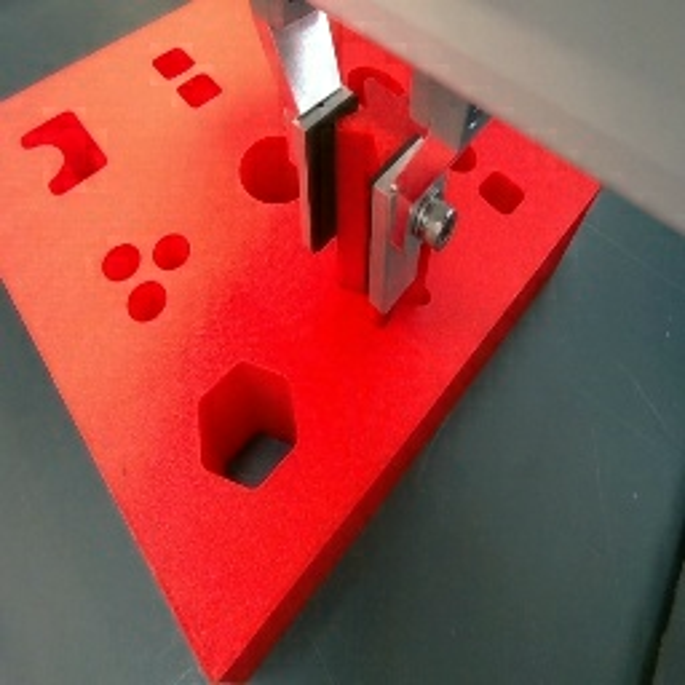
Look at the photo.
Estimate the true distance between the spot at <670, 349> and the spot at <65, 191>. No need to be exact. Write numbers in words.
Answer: thirty-one centimetres
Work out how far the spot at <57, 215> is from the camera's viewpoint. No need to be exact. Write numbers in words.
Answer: seventeen centimetres
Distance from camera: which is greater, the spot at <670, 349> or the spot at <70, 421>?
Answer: the spot at <670, 349>
